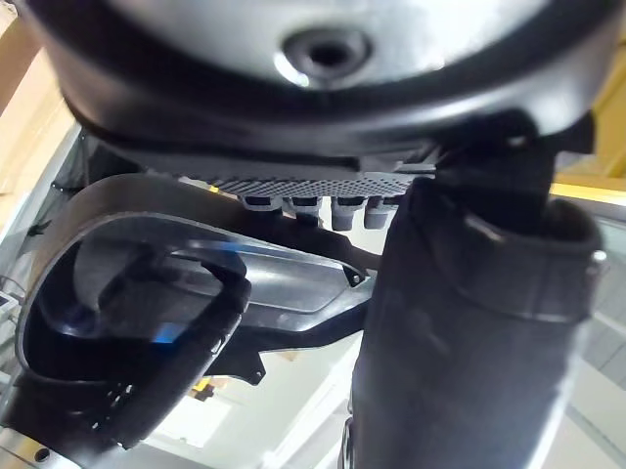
From the lens, pixel x=406, y=163 is about 2.3 inches away.
Ranking pixel x=58, y=355 and pixel x=296, y=209 by depth, the farther comes out as pixel x=58, y=355.
Comparing pixel x=239, y=210 with pixel x=421, y=431, the nearer to the camera is pixel x=421, y=431.
The estimated distance from pixel x=406, y=163 to pixel x=421, y=431 is 2.2 inches.
Straight-line distance, pixel x=239, y=210 to pixel x=296, y=209: 1.1 inches.
Straight-line distance, pixel x=414, y=149 to pixel x=58, y=355: 8.2 inches.
Pixel x=414, y=149 has a depth from the camera of 2.1 inches.
